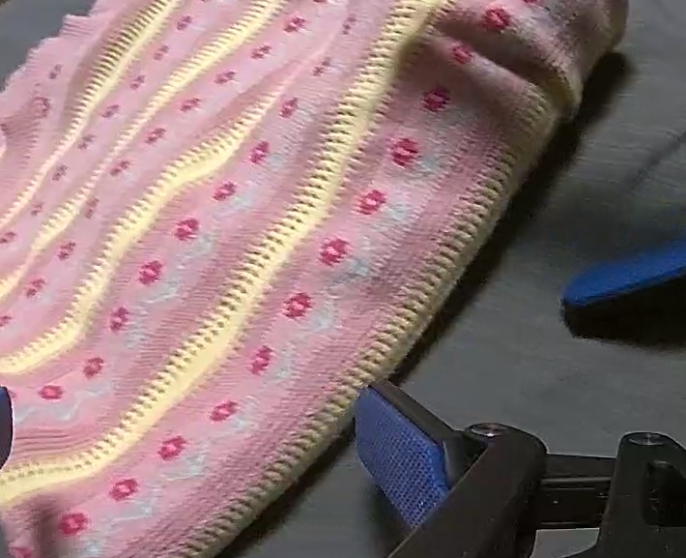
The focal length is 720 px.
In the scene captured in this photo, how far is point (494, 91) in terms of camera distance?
224mm

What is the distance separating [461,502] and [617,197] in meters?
0.179

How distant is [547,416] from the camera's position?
8.07 inches

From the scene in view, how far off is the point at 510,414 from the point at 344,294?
0.203ft

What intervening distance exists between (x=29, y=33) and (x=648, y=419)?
49.4 centimetres

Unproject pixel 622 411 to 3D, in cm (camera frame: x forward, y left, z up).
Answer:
(19.7, -8.2, -3.9)

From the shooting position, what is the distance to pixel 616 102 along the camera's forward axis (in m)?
0.261

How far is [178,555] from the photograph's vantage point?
0.193m

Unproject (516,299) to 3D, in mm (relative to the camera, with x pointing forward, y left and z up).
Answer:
(231, -57, -7)

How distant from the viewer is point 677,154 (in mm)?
237

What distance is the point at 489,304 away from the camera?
0.233 metres

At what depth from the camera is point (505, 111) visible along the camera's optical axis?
0.227 meters

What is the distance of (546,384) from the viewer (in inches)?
8.29

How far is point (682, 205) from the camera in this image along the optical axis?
8.90 inches

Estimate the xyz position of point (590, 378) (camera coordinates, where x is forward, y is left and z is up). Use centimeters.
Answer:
(20.6, -7.5, -3.0)
